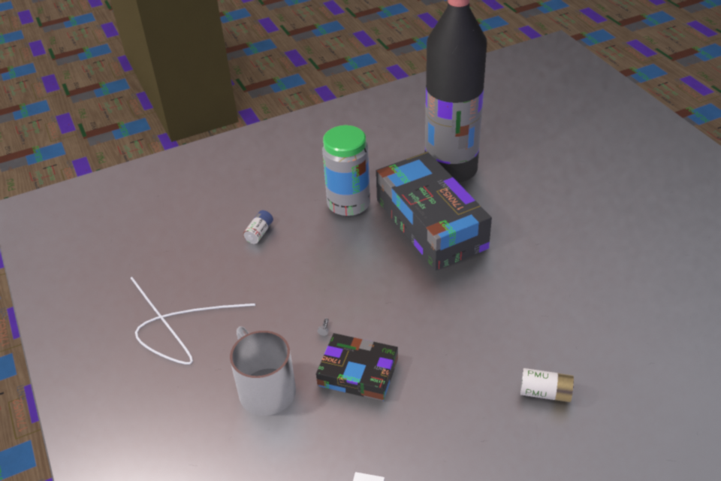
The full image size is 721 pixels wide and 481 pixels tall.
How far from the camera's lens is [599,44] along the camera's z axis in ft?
10.749

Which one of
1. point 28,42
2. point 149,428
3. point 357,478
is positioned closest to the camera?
point 357,478

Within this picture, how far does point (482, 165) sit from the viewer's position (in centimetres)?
134.8

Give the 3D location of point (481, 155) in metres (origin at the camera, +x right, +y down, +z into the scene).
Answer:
(0.204, -0.143, 1.369)

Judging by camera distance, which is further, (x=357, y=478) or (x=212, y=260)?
(x=212, y=260)

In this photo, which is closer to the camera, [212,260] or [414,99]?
[212,260]

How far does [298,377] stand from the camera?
41.27 inches

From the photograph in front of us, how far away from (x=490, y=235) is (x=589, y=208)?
0.614 ft

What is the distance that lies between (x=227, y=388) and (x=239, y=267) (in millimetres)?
219

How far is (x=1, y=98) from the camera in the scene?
3166mm

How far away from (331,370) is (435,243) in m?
0.245

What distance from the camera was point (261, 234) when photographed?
4.030 feet

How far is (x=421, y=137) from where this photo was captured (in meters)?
1.412

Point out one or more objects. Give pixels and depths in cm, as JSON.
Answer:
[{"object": "jar", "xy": [346, 170], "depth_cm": 120.1}]

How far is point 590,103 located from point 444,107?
0.380 metres

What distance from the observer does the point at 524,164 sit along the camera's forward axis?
4.413 ft

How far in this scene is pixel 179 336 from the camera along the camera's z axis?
3.632 feet

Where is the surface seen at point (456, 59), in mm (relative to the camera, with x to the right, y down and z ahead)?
(137, -258, 1162)
